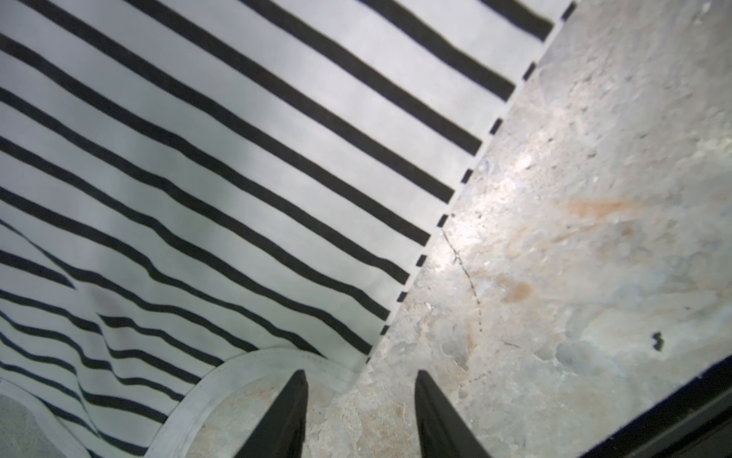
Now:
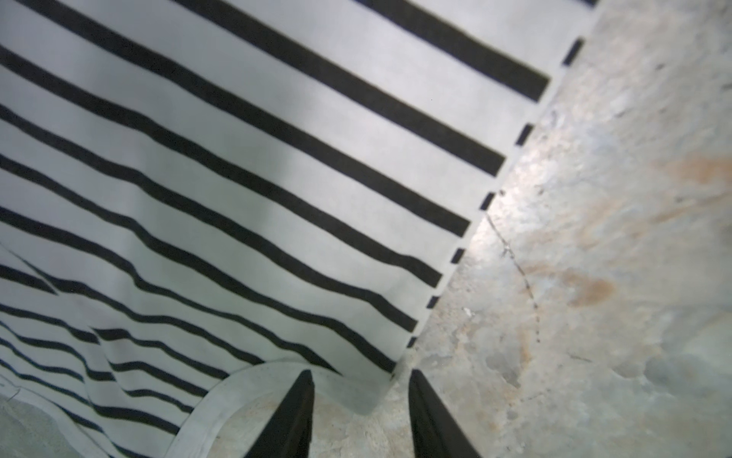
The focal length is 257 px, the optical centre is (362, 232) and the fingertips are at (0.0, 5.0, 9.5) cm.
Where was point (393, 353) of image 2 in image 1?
[370, 339]
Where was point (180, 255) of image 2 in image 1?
[196, 251]
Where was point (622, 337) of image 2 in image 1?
[539, 327]
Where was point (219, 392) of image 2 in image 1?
[211, 379]
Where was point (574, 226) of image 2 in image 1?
[503, 242]
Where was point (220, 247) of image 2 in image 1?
[230, 246]
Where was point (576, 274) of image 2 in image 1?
[506, 278]
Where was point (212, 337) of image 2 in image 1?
[212, 326]
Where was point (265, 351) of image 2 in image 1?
[260, 339]
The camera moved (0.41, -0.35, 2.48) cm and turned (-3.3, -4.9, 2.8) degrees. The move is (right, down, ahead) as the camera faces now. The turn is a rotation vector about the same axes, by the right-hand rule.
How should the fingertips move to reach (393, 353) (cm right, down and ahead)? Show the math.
In image 1: (370, 339)
Lens distortion: small
With the camera's turn undone = (370, 339) rotated by (3.3, 4.9, -2.8) degrees = (396, 322)
Shift in y = 322 - 353 = -31 px
Pixels from centre = 322 - 232 = 90 px
Depth = (focal length × move down - pixels from centre × move ahead) / shift = (257 × (-0.35) - 90 × 2.48) / (-31) = (-89.95 - 223.2) / (-31) = -313.15 / (-31) = 10.1 cm
Right of the camera ≈ 1.2 cm
Down from the camera ≈ 4.5 cm
Offset = (right, down, depth) - fingertips = (1.2, 4.5, 10.1) - (0.0, 5.0, 9.5) = (1.2, -0.5, 0.6) cm
Would the fingertips close on that exact spot? maybe
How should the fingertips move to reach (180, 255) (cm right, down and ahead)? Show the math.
In image 1: (196, 251)
Lens distortion: small
With the camera's turn undone = (196, 251) rotated by (3.3, 4.9, -2.8) degrees = (227, 243)
Shift in x = 227 - 180 = 47 px
Pixels from centre = 227 - 362 = -135 px
Depth = (focal length × move right - pixels from centre × move ahead) / shift = (257 × 0.41 - (-135) × 2.48) / 47 = (105.37 - (-334.8)) / 47 = 440.17 / 47 = 9.4 cm
Right of the camera = (x - centre x) × depth / focal length = (180 - 362) × 9.4 / 257 = -6.7 cm
Down from the camera = (y - centre y) × depth / focal length = (255 - 232) × 9.4 / 257 = 0.8 cm
Offset = (right, down, depth) - fingertips = (-6.7, 0.8, 9.4) - (0.0, 5.0, 9.5) = (-6.7, -4.2, -0.1) cm
Would the fingertips close on that exact spot? no
